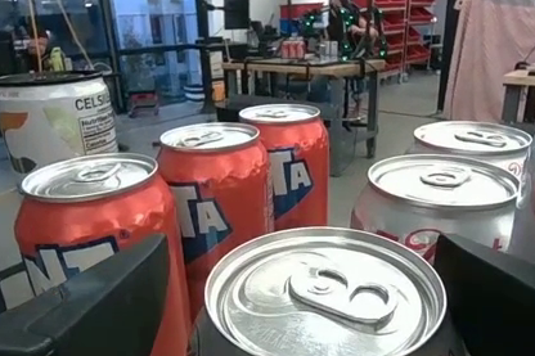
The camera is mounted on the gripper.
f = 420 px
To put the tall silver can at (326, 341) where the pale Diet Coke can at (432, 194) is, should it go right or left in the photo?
Right

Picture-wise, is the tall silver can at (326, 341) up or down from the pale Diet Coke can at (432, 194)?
Down

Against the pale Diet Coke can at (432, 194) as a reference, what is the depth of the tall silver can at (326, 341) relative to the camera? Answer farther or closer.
Closer

